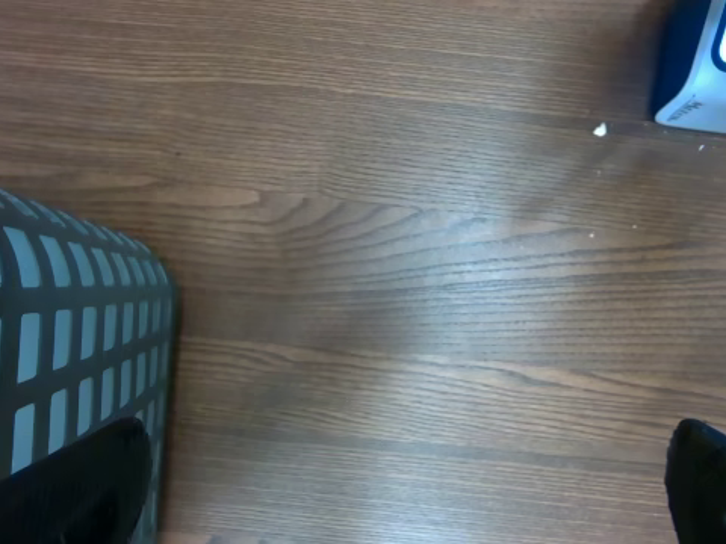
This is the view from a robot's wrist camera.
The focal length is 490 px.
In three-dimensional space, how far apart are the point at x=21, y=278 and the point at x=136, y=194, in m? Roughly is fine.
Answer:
0.24 m or so.
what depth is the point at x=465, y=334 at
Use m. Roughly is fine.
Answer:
I'd estimate 0.40 m.
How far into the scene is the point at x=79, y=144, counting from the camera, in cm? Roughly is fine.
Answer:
42 cm from the camera.
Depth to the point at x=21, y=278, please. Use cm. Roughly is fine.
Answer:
Depth: 20 cm.
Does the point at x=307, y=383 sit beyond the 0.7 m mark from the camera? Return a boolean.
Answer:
false
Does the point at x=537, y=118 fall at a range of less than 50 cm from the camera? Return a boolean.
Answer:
true
